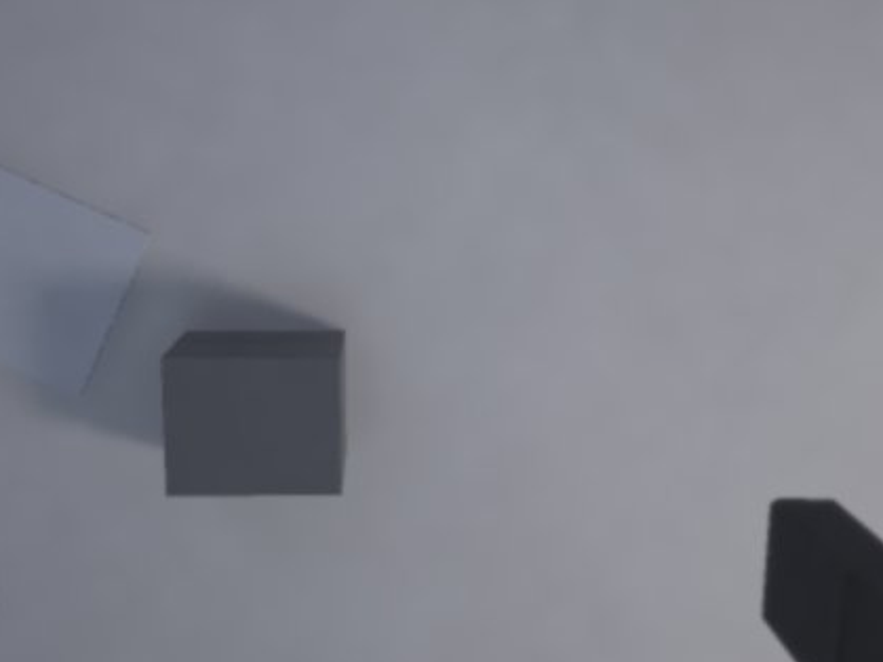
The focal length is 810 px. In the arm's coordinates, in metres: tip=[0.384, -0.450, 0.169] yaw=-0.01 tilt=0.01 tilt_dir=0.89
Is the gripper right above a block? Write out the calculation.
Block: at (253, 414)
Spot straight below the gripper: (381, 265)
Offset right in the image ≈ -0.042 m
Offset up in the image ≈ -0.045 m
Image right, in the arm's axes = (cos(yaw), sin(yaw)) = (cos(-0.01), sin(-0.01)) = (1.000, -0.010)
Image up, in the arm's axes = (-sin(yaw), cos(yaw)) = (0.010, 1.000)
Move = offset right × image right + offset up × image up = -0.042 × (1.000, -0.010) + (-0.045) × (0.010, 1.000) = (-0.042, -0.045) m
Target = tip + move = (0.384, -0.450) + (-0.042, -0.045) = (0.342, -0.495) m
Distance to move = √((-0.042)² + (-0.045)²) = 0.062 m
Lined up (within 0.02 m)? 0.062 ≥ 0.02, so no
